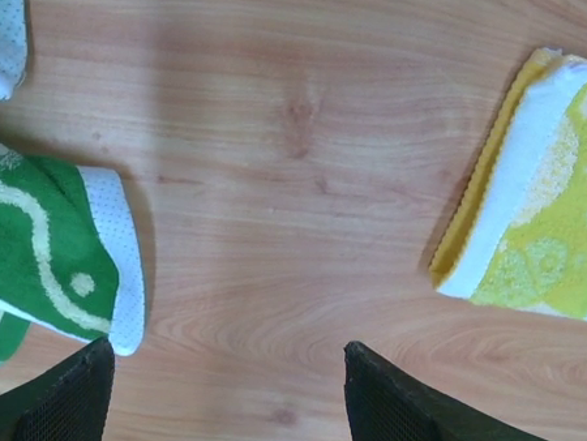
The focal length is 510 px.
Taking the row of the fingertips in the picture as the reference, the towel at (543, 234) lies above it.
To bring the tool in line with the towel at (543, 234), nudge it right.
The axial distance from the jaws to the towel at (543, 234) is 0.097 m.
